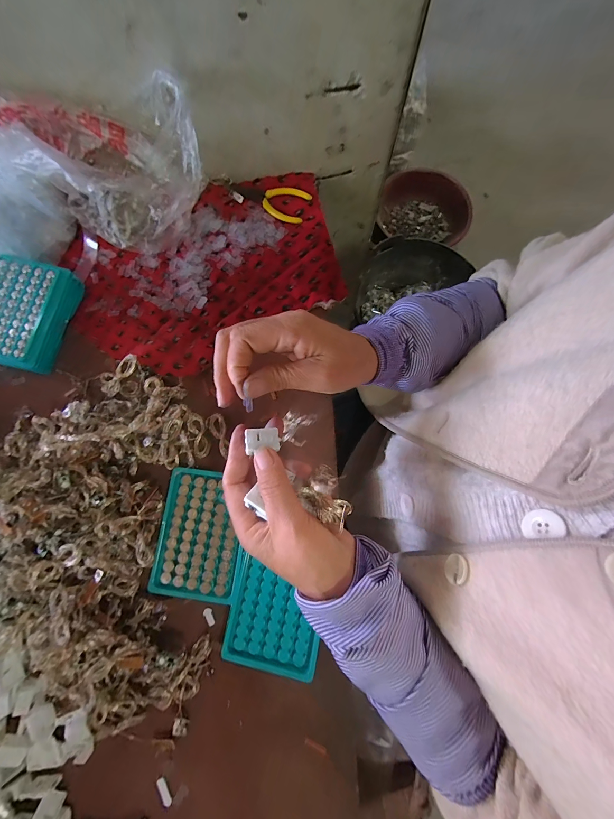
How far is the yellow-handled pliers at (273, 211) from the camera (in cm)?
41.4
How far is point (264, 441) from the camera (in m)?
0.24
